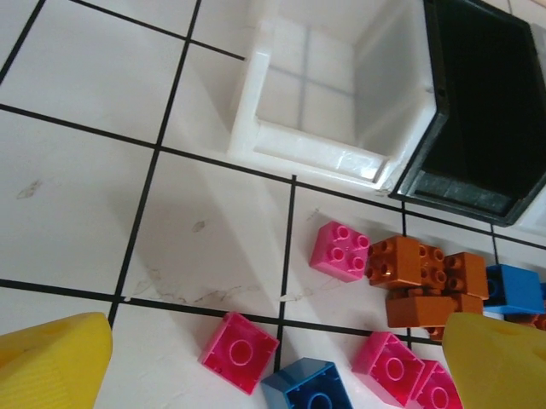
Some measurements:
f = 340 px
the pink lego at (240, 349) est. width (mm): 33
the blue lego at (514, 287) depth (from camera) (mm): 252
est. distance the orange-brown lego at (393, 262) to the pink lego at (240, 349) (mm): 116
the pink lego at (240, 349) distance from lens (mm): 183
